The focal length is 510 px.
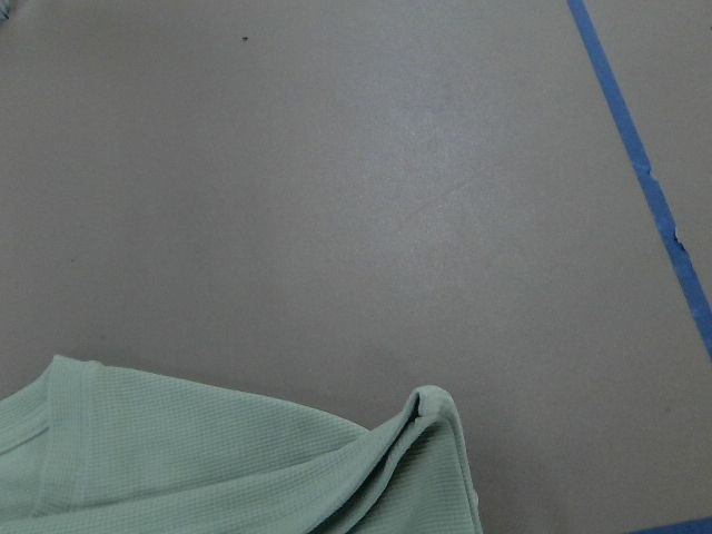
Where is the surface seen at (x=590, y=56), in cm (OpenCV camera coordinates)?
(14.5, -13.0, 32.0)

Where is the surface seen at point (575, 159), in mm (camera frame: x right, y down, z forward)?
(125, -61, 295)

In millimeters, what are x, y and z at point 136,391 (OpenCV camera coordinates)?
(-112, 64, 262)

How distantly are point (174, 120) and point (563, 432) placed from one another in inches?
11.07

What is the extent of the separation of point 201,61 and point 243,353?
19.6 centimetres

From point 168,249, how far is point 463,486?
0.20 m

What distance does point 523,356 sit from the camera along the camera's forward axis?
0.26 meters

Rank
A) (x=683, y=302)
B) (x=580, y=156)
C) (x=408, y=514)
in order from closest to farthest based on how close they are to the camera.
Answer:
(x=408, y=514), (x=683, y=302), (x=580, y=156)

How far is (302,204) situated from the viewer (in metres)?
0.29

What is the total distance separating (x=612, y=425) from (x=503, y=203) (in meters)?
0.13

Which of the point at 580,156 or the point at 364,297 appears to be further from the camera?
the point at 580,156

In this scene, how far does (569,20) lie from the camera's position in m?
0.33

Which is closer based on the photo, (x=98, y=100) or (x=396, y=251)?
(x=396, y=251)

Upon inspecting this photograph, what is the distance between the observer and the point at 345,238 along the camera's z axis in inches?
11.24

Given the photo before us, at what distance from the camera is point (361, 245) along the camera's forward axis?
28.4cm

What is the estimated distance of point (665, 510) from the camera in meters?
0.23

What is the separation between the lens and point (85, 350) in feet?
0.89

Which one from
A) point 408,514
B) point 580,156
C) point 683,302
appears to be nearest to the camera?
point 408,514

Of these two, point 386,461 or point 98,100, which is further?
point 98,100

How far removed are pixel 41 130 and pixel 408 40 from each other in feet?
0.79

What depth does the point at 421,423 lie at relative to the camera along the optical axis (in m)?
0.24

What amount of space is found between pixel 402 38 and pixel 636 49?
147 mm

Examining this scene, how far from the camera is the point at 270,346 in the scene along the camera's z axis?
26.7 centimetres
